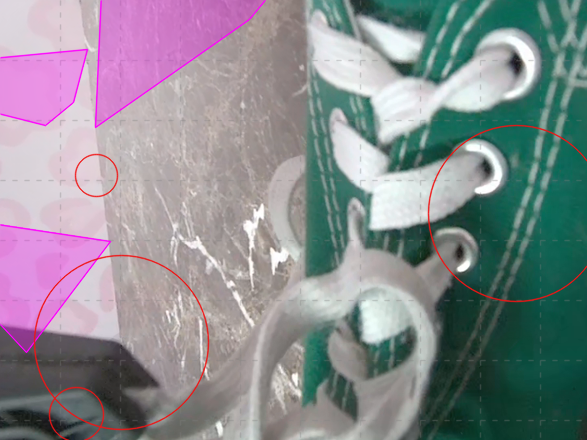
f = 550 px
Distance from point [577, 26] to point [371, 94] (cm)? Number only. 3.7
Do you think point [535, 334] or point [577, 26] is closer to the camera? point [577, 26]
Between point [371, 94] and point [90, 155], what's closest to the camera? point [371, 94]
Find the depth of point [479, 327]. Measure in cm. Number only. 9.7
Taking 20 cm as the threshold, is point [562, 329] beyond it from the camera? no
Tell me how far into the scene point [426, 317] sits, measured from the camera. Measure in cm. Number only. 8.9
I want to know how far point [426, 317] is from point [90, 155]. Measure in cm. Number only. 61.5
